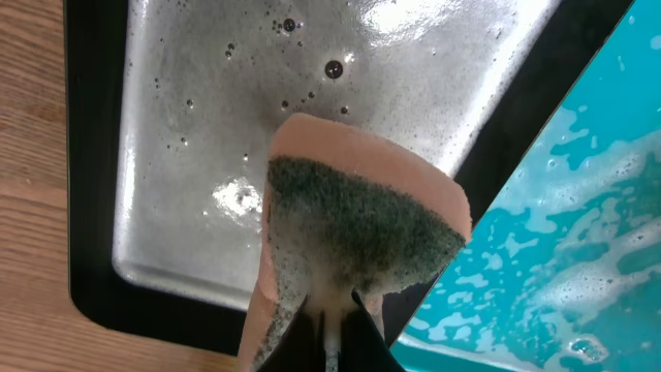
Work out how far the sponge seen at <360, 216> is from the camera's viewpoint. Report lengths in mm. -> 90 millimetres.
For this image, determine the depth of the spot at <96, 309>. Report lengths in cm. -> 19.8 centimetres.
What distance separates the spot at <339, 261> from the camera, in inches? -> 3.6 inches.
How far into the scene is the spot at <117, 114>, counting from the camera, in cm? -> 16.6 centimetres.
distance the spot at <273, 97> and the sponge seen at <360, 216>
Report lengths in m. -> 0.100 metres.
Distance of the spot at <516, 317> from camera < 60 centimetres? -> Yep.
